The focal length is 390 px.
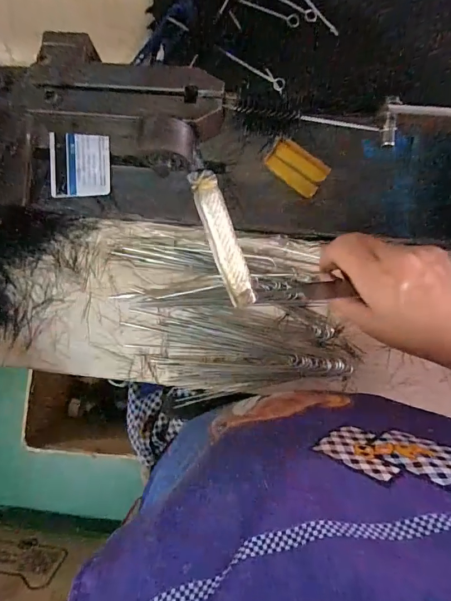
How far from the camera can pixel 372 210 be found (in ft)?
1.167

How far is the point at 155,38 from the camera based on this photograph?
377 mm

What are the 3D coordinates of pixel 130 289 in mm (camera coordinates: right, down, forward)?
(-96, -11, 394)

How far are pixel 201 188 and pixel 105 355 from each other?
0.227 metres

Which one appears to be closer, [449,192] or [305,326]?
[449,192]

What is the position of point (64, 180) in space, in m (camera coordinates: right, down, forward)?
(-0.145, -0.108, 0.352)

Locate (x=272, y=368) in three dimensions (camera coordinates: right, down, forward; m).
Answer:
(0.047, 0.068, 0.391)

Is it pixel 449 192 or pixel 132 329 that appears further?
pixel 132 329

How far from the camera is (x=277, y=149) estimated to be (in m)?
0.335

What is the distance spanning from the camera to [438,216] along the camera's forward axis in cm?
33.6

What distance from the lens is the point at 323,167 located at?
13.03 inches

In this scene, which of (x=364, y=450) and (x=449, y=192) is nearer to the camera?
(x=364, y=450)

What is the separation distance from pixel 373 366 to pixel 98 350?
276 millimetres

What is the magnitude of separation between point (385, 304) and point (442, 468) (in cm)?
11.4

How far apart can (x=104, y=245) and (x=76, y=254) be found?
31mm

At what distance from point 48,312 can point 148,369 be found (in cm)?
11.9

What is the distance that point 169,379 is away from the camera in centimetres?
39.6

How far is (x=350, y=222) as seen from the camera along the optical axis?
360 mm

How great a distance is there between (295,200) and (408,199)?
3.88 inches

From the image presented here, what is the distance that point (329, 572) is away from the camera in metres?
0.159

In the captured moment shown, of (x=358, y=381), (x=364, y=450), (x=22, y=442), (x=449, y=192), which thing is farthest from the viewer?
(x=22, y=442)

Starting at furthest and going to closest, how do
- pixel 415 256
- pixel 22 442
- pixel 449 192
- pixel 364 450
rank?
pixel 22 442
pixel 449 192
pixel 415 256
pixel 364 450

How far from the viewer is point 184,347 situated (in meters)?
0.395
